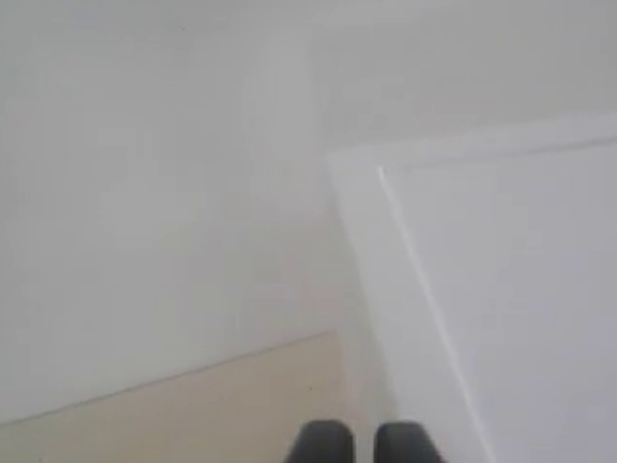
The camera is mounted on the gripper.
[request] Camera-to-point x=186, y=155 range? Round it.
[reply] 0.55 meters
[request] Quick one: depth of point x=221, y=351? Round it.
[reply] 0.64 meters
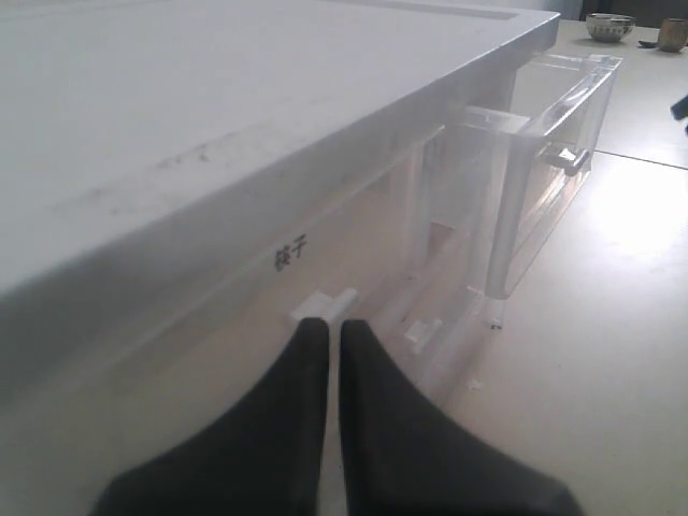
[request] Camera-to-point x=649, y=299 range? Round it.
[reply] 0.48 meters
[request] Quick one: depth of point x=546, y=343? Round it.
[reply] 0.43 meters
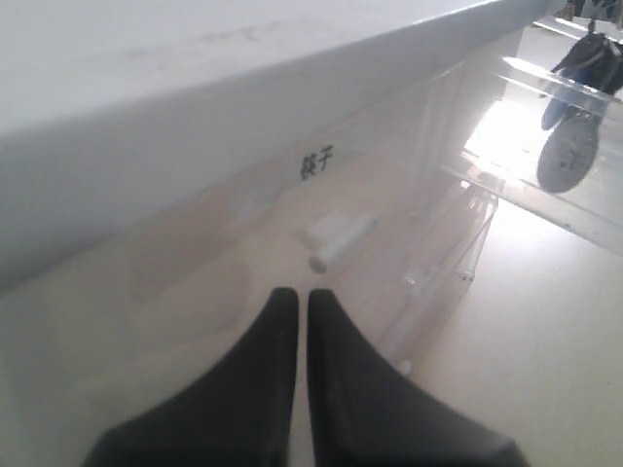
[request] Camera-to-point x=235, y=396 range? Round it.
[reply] 0.07 meters
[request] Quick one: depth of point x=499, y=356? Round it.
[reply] 0.35 meters
